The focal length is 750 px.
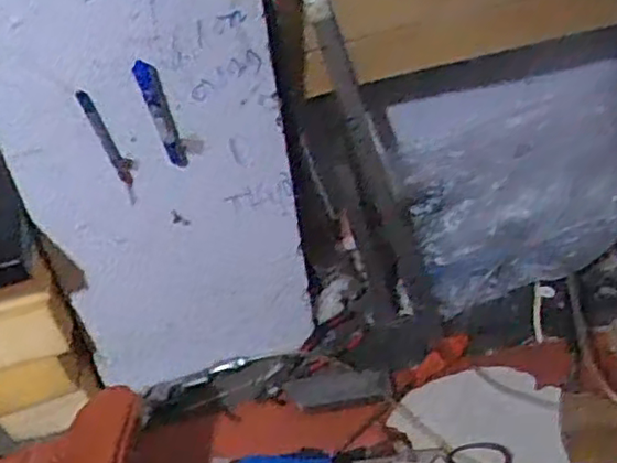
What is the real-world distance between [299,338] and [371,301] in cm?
12.7

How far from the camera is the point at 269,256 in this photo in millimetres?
1017

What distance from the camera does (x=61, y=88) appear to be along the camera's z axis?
825 mm

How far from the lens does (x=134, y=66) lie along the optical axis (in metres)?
0.812

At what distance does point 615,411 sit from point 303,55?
0.581 meters

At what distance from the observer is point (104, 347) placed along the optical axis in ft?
3.389

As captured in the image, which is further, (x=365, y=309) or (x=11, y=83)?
(x=365, y=309)

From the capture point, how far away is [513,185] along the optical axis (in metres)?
1.091

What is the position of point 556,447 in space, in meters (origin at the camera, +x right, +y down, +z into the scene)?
(0.309, 0.268, 0.920)

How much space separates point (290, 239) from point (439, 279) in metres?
0.260

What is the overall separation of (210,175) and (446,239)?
0.390m

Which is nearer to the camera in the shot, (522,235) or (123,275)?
(123,275)

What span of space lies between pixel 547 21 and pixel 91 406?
743mm

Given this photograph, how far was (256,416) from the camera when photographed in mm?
1040

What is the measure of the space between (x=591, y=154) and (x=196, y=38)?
60.3 cm

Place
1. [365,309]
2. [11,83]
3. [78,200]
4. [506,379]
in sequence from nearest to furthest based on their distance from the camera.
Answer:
[11,83]
[78,200]
[506,379]
[365,309]

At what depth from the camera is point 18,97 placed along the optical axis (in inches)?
32.29

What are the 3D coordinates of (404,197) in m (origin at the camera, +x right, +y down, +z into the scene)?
(0.151, -0.052, 1.164)

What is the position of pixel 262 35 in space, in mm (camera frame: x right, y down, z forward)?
(-51, -219, 841)

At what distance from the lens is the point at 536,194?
109.7 centimetres

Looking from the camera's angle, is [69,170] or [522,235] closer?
[69,170]

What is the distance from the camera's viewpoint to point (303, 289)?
1.065 m

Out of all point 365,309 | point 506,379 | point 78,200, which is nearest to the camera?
point 78,200
